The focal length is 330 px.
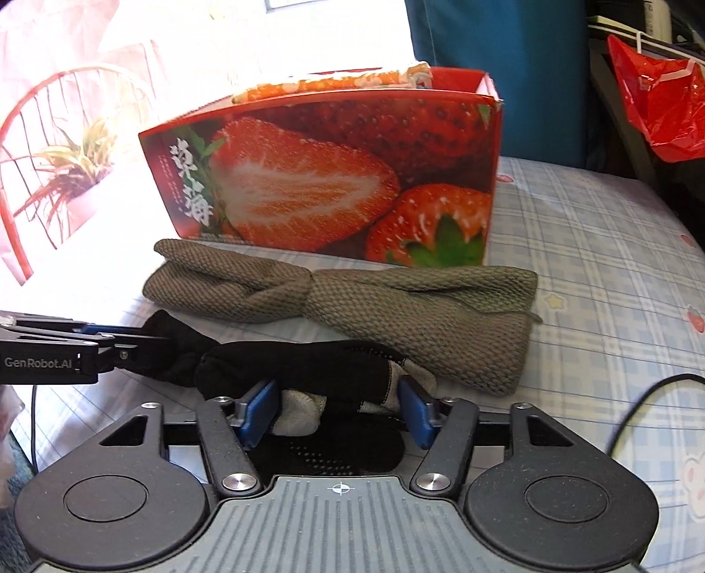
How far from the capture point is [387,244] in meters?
0.232

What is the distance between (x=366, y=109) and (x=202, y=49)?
76.7 centimetres

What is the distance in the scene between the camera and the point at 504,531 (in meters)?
0.040

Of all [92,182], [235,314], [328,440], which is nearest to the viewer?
[328,440]

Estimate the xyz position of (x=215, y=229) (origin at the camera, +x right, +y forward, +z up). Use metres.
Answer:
(-0.117, 0.294, 0.075)

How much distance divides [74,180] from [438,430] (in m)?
0.668

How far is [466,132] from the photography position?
0.152 metres

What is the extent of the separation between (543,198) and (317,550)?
0.383 m

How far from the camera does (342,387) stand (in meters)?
0.146

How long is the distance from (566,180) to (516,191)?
0.371 feet

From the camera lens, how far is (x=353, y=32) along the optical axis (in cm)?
70.5

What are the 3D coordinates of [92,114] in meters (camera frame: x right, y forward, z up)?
(-0.462, 0.405, 0.365)

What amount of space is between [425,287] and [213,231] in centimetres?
21.1

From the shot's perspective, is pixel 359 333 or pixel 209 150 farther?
pixel 209 150

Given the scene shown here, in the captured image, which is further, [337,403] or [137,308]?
[137,308]

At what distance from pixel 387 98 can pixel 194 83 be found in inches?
28.79

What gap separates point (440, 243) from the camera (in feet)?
0.699

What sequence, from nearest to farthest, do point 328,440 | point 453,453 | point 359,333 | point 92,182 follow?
point 453,453 < point 328,440 < point 359,333 < point 92,182

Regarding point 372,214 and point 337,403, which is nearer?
point 337,403

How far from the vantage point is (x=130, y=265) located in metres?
0.310

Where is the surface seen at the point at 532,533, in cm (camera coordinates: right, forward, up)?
(3.2, 3.8, -3.7)

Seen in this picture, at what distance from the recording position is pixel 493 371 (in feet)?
0.479

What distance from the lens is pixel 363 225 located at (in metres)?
0.228
